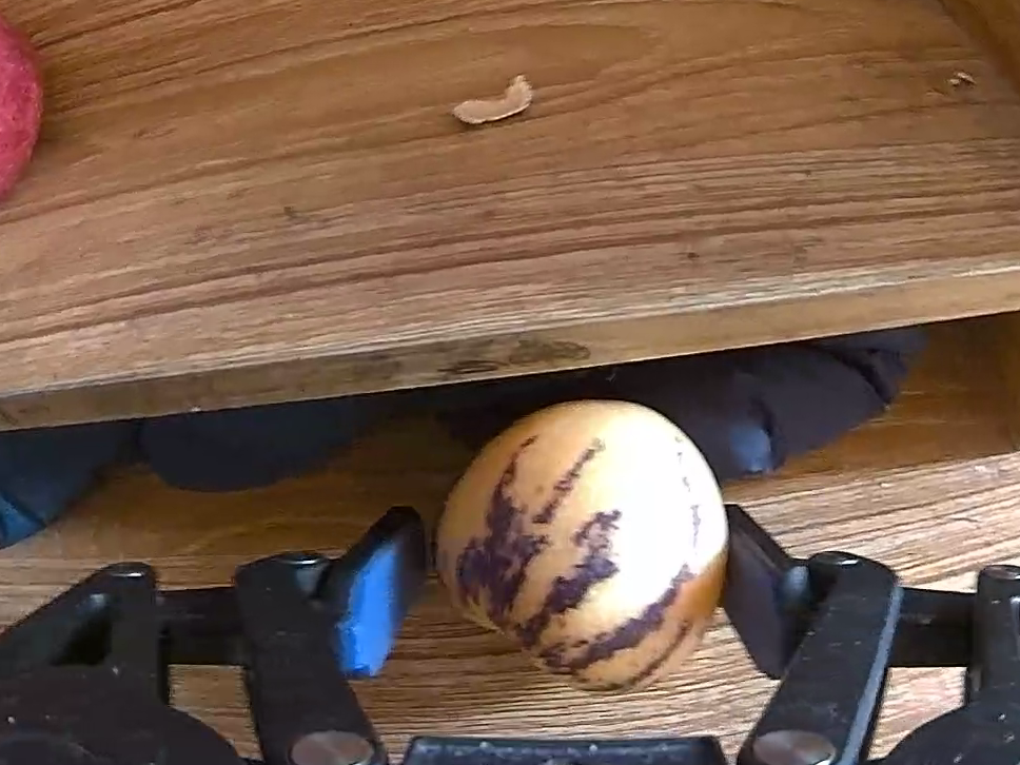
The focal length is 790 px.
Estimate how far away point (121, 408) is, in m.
0.133
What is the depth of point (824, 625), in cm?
8.0
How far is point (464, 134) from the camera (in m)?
0.157
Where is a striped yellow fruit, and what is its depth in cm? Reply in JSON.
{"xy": [582, 533], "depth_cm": 10.9}
